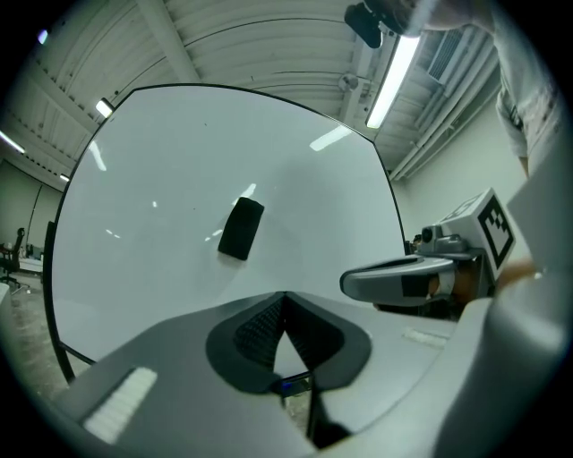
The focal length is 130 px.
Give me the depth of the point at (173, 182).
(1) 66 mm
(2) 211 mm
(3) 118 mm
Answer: (2)
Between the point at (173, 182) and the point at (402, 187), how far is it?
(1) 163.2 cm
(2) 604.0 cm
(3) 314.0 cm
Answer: (3)
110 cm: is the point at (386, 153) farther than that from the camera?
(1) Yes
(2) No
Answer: (1)
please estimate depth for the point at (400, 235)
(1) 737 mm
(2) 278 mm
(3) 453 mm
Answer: (3)
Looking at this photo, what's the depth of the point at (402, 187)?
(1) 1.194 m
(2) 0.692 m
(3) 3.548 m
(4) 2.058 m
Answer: (4)
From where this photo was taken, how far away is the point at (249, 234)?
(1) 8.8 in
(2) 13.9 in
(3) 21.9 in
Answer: (1)
